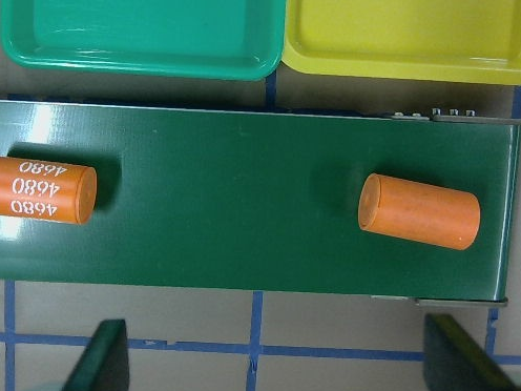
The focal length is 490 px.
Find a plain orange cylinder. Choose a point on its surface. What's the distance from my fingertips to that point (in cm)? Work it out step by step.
Where the fingertips would meet: pixel (272, 327), depth ≈ 16.0 cm
Plain orange cylinder: pixel (396, 208), depth ≈ 38.2 cm
Forward = object depth - fingertip depth = 38.2 - 16.0 = 22.2 cm
Right of the fingertips ≈ 11.3 cm
Down from the fingertips ≈ -1.3 cm
Straight-line distance = √(forward² + right² + down²) = √(22.2² + 11.3² + (-1.3)²) = 24.9 cm
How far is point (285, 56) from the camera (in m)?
0.432
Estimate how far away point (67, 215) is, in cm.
37.8
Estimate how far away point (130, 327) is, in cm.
48.8
